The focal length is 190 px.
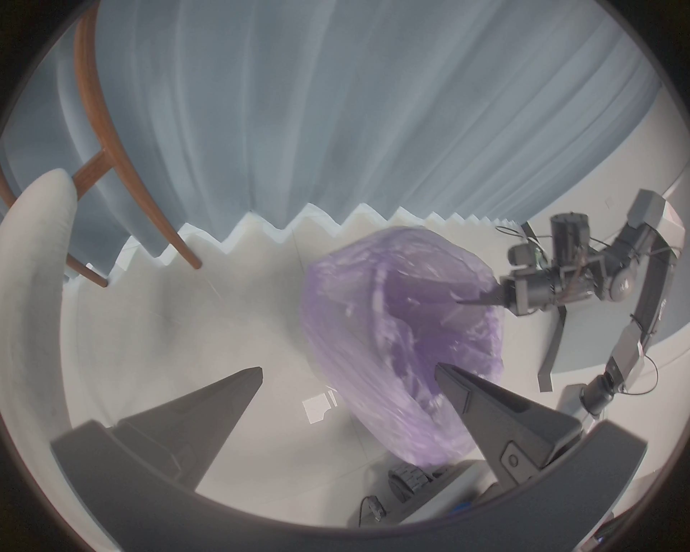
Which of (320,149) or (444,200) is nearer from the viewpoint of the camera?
(320,149)

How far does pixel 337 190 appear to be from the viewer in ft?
1.714

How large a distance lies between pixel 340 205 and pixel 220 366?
567mm

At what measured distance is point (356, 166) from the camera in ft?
1.415

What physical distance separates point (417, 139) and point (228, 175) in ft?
1.636

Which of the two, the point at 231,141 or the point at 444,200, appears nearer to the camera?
the point at 231,141

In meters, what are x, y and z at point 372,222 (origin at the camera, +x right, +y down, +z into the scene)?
(0.112, -0.220, 0.735)

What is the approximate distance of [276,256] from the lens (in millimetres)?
550

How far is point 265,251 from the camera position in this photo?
0.544 m

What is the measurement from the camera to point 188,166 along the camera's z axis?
262 mm

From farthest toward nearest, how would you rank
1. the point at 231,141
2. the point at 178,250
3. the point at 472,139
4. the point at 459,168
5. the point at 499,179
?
the point at 499,179 > the point at 459,168 > the point at 472,139 > the point at 178,250 > the point at 231,141

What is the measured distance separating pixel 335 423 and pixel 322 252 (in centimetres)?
50.4

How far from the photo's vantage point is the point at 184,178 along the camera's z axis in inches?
11.64

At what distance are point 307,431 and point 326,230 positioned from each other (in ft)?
2.017

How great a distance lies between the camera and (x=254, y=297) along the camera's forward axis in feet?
1.574

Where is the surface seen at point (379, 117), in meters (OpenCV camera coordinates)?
(0.073, -0.332, 0.311)

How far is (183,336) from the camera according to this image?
1.232ft

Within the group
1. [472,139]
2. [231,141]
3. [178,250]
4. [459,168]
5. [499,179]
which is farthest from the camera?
[499,179]

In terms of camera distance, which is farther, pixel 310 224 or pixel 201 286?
pixel 310 224

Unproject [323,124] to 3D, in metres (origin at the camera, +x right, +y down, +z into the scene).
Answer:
(-0.045, -0.323, 0.327)

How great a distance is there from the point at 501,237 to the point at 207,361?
1.778 metres

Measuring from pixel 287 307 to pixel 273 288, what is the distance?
6.7 centimetres

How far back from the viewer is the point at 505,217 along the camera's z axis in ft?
3.892
